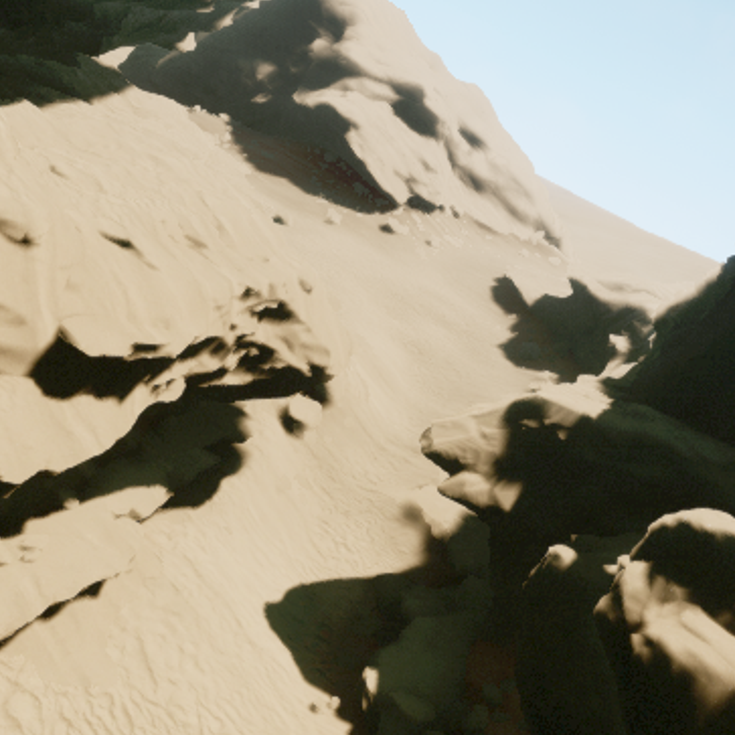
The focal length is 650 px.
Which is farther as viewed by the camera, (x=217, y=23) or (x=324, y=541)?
(x=217, y=23)

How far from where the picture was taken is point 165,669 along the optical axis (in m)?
14.9

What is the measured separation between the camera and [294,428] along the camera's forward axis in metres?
25.6

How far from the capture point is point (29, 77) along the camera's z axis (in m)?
28.2

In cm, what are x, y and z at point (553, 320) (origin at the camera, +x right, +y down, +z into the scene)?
(1361, -362, 4666)

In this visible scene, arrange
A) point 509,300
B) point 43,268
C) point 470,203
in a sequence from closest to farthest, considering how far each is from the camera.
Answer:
point 43,268 < point 509,300 < point 470,203

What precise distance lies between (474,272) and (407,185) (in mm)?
10810

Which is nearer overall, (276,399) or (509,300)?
(276,399)

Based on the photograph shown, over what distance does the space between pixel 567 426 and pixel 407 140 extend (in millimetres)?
47954

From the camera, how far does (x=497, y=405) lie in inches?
818

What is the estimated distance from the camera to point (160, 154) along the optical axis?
1980 cm

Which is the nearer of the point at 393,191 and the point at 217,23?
the point at 217,23

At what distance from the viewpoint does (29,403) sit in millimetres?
11869

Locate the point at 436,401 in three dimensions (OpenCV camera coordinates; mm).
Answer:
(3660, 1583, 34391)

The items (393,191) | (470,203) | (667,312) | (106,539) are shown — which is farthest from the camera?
(470,203)

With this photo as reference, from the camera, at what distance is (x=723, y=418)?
746 inches

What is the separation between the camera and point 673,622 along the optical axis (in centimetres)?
989

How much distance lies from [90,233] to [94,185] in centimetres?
279

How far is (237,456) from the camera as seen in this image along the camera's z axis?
22106mm

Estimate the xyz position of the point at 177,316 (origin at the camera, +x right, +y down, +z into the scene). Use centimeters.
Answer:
(-420, -121, 1449)

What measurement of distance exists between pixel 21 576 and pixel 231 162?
23.6 metres

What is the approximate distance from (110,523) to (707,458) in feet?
49.7

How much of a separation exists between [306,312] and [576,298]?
3159 centimetres
